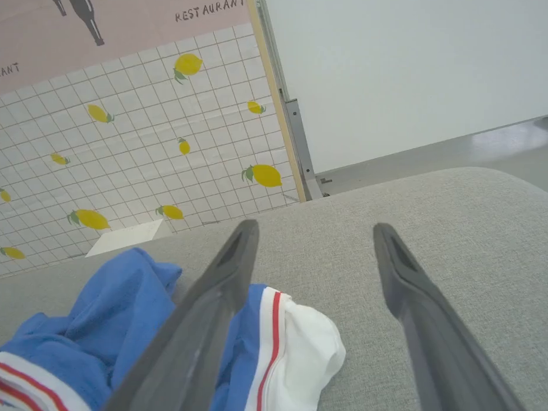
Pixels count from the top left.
Q1. Tell me the distance from the viewpoint to the surface at [463, 277]. Use a full sentence.
A1. The surface at [463, 277] sits 24.7 cm from the camera.

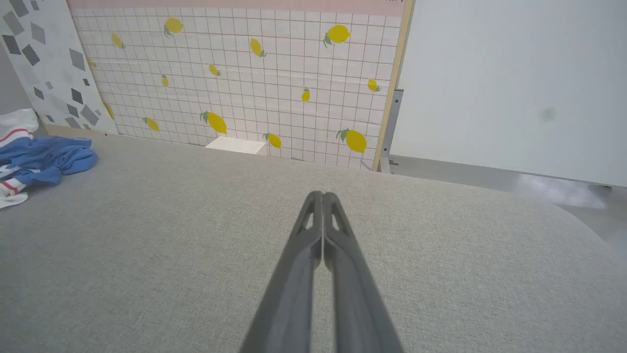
Q2. Tell me the distance from the viewpoint to the surface at [311, 115]. Use a full sentence.
A2. The surface at [311, 115] sits 92.6 cm from the camera.

